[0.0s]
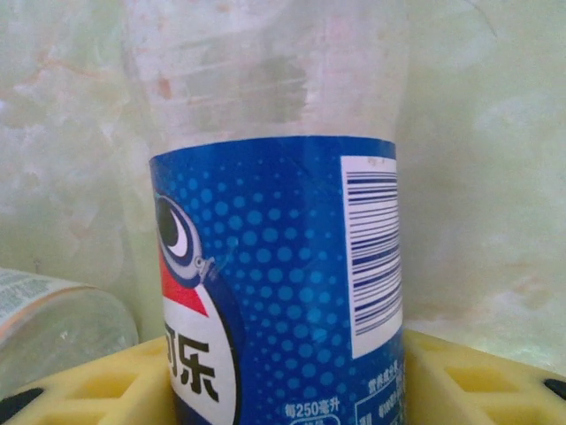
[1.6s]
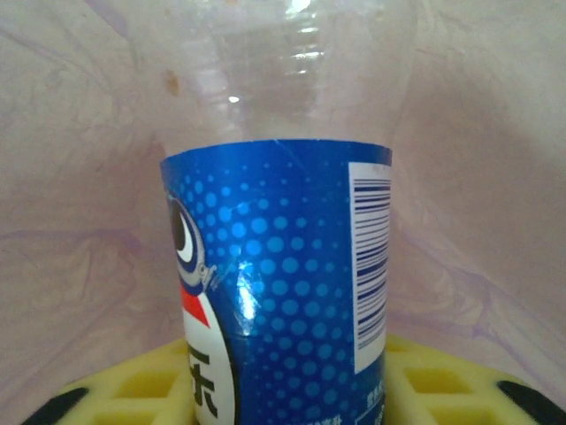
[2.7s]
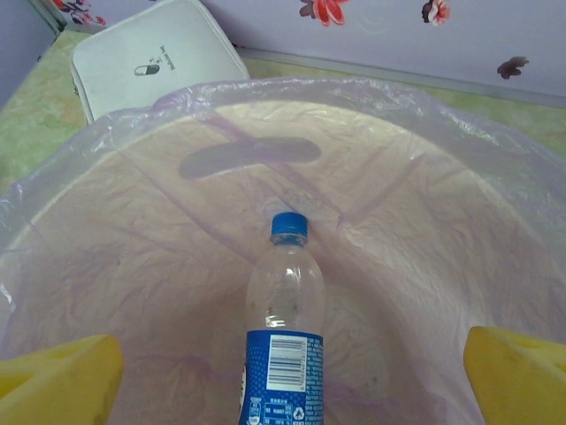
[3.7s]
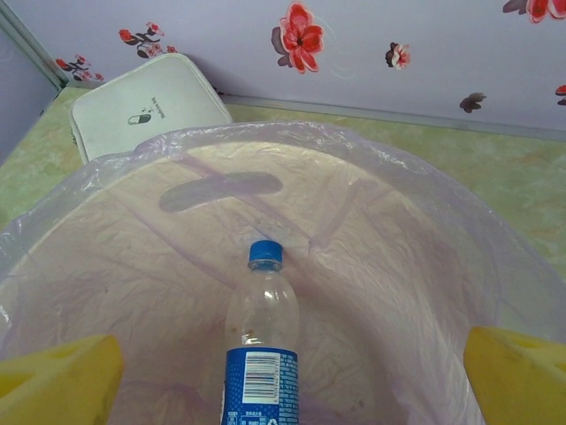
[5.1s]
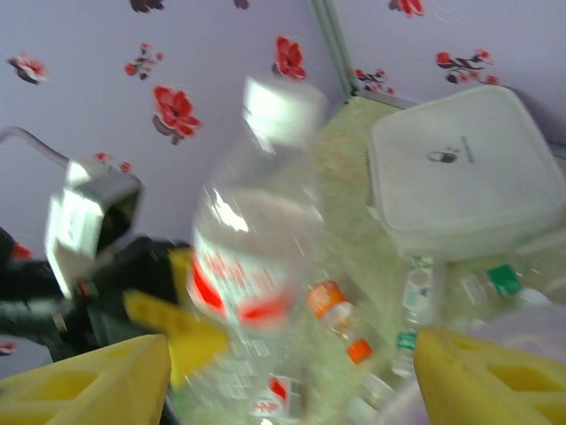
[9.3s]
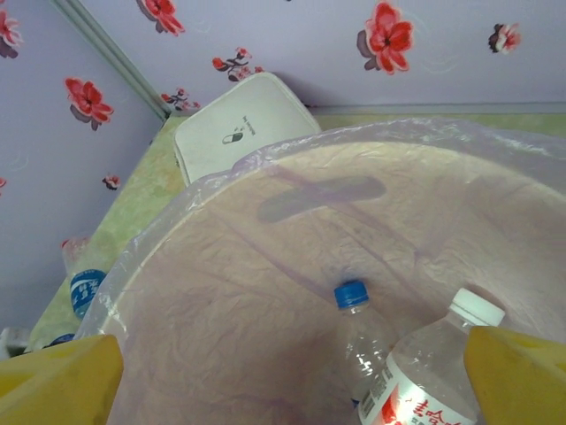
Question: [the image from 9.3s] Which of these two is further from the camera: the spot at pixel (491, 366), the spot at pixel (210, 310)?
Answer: the spot at pixel (210, 310)

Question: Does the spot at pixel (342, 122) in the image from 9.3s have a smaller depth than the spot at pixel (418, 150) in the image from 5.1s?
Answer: no

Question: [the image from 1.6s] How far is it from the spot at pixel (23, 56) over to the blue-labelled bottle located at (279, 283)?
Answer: 15.2cm

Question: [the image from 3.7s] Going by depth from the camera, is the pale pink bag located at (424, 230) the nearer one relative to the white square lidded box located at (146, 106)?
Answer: yes

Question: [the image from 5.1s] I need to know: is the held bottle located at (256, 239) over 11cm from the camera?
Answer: yes

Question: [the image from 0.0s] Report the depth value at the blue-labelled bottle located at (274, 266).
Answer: 5.9cm

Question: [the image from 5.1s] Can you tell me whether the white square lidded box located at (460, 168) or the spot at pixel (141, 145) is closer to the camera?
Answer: the white square lidded box located at (460, 168)

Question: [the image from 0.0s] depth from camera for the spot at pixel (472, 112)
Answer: 9.5cm

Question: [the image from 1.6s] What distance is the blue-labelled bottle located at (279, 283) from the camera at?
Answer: 5.5cm

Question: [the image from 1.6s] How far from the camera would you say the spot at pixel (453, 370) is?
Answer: 6.8cm

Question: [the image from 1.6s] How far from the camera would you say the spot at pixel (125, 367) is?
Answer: 7.2cm

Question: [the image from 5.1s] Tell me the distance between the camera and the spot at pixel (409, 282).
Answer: 45.4cm

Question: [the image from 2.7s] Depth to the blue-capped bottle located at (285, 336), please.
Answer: 22.9cm

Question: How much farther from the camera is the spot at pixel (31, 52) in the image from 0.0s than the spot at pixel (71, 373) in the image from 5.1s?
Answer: 7.5cm

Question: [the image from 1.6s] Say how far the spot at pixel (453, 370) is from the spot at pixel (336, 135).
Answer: 11.7cm

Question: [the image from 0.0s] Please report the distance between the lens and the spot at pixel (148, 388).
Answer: 6.6cm

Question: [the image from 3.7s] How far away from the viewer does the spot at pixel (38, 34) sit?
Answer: 71.6cm

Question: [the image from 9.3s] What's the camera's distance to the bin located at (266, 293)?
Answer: 29.9cm

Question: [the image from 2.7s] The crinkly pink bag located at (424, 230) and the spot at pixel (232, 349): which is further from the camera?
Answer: the spot at pixel (232, 349)

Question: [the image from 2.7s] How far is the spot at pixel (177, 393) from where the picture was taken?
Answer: 31.2cm

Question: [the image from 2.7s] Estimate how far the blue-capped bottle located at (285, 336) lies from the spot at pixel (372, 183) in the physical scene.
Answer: 11.5cm

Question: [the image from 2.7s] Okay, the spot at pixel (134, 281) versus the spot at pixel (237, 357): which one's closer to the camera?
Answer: the spot at pixel (134, 281)

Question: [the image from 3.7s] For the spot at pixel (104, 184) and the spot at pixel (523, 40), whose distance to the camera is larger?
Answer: the spot at pixel (523, 40)

